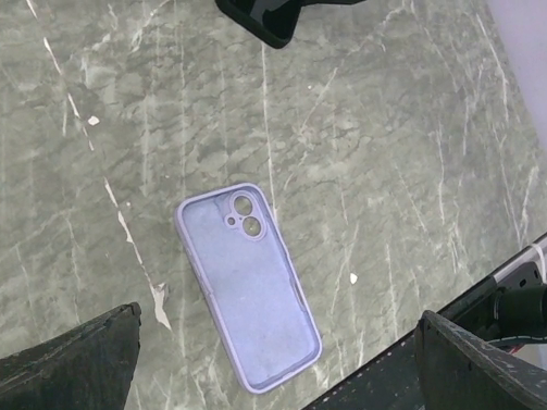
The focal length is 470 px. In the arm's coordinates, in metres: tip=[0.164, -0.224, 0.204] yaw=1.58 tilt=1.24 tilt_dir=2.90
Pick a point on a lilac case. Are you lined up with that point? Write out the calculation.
Lilac case: pixel (237, 251)
Where the gripper would land, going straight down: (115, 353)
Gap right in the image ≈ 0.081 m
Gap up in the image ≈ 0.081 m
Image right, in the arm's axes = (cos(yaw), sin(yaw)) = (cos(1.58), sin(1.58)) = (-0.009, 1.000)
Image up, in the arm's axes = (-sin(yaw), cos(yaw)) = (-1.000, -0.009)
Move = gap right * image right + gap up * image up = 0.081 * (-0.009, 1.000) + 0.081 * (-1.000, -0.009) = (-0.082, 0.080) m
New position = tip + move = (0.164, -0.224) + (-0.082, 0.080) = (0.082, -0.144) m
Distance to move = sqrt((-0.082)^2 + 0.080^2) = 0.115 m
Lined up (within 0.02 m)? 0.115 >= 0.02, so no
